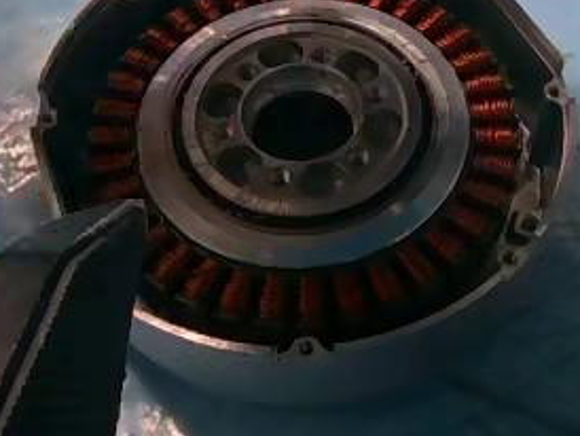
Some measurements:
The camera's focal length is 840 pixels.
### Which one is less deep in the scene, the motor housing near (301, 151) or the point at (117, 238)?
point at (117, 238)

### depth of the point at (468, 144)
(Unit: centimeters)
14.9

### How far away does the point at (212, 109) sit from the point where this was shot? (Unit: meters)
0.159

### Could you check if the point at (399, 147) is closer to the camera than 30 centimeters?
yes

